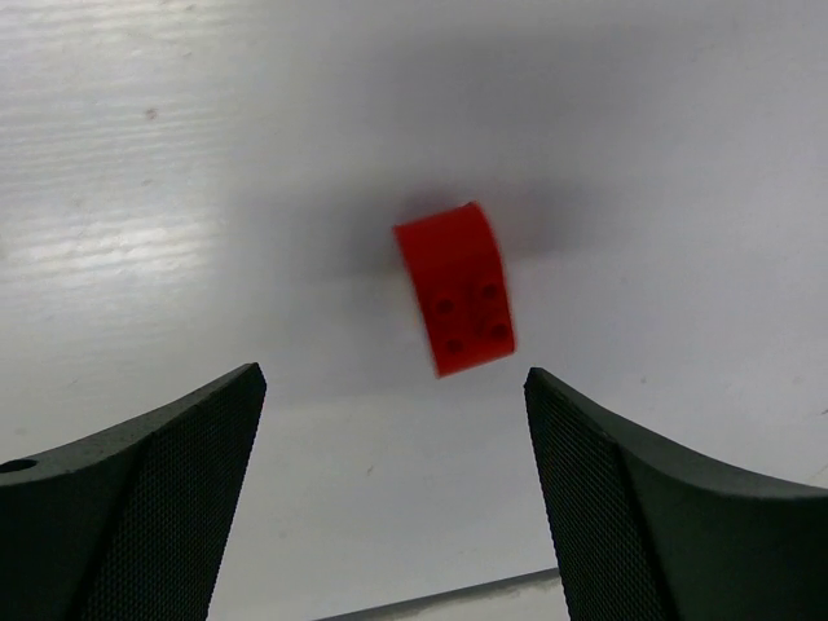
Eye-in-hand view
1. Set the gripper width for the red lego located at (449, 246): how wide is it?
The red lego located at (449, 246) is roughly 1.2 in across.
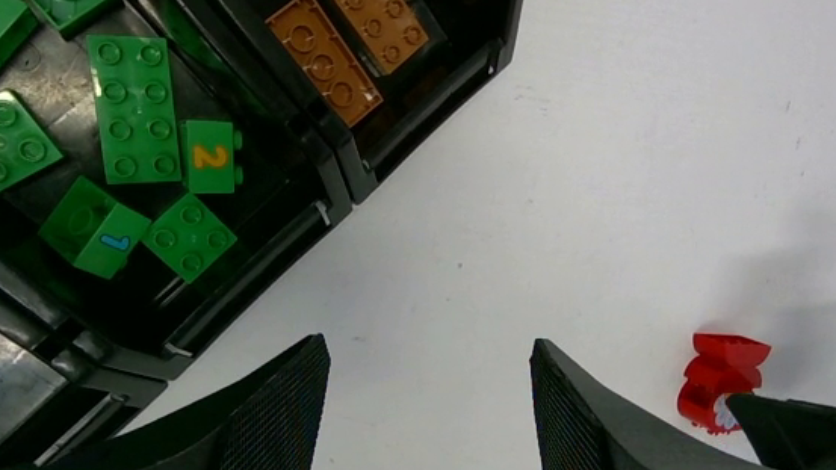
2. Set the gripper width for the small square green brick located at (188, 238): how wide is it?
The small square green brick located at (188, 238) is roughly 1.2 in across.
